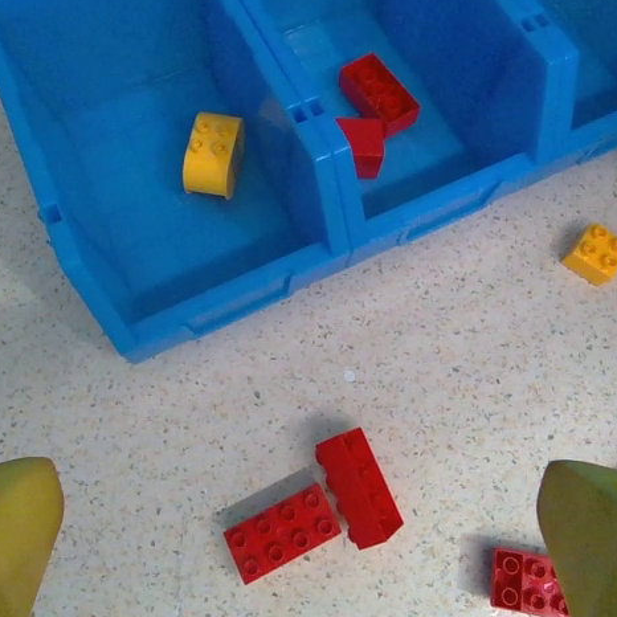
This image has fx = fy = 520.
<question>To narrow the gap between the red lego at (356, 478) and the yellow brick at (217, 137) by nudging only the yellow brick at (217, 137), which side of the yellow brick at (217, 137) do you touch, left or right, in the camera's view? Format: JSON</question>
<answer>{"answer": "left"}</answer>
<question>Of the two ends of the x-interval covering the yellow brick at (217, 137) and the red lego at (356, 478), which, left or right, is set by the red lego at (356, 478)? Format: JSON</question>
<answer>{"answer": "right"}</answer>
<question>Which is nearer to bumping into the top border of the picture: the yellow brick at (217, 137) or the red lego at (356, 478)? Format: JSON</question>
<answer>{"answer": "the yellow brick"}</answer>
